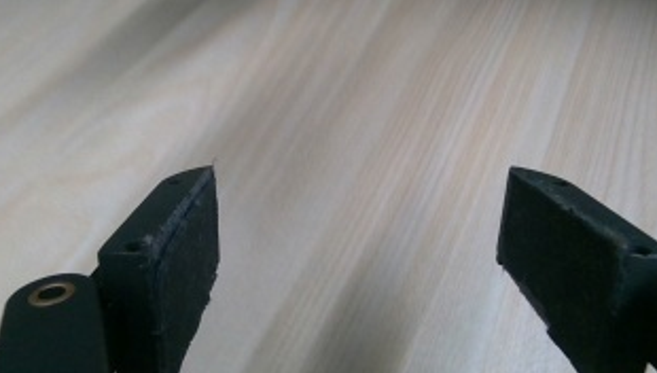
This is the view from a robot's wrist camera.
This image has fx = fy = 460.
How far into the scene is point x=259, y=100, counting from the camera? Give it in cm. Maybe 17.6 cm.
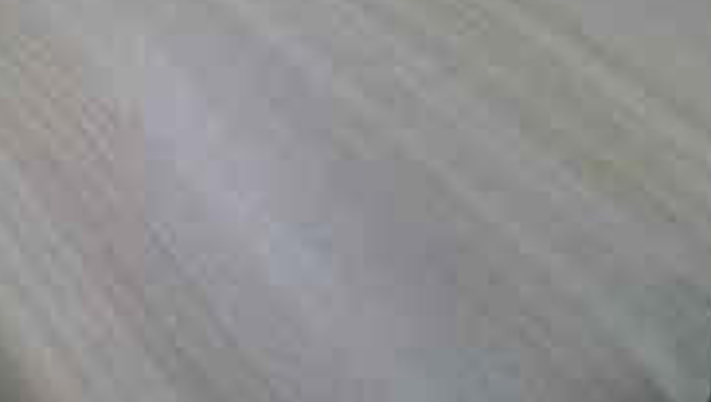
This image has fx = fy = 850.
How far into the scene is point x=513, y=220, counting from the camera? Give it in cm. Maybe 11.7 cm.
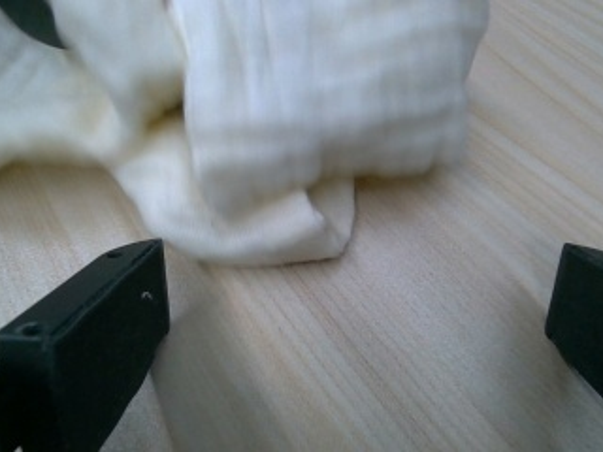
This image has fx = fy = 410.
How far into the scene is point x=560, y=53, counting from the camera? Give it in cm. Maybe 13.8 cm.
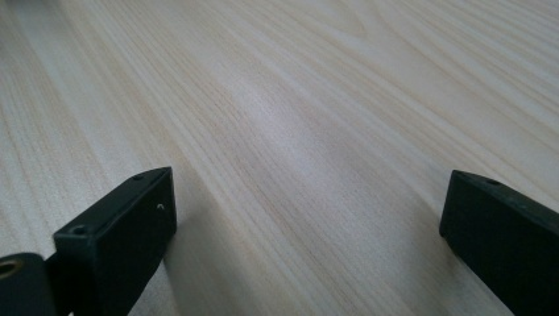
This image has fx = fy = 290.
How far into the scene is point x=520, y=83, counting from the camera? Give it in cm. Maybe 12.7 cm.
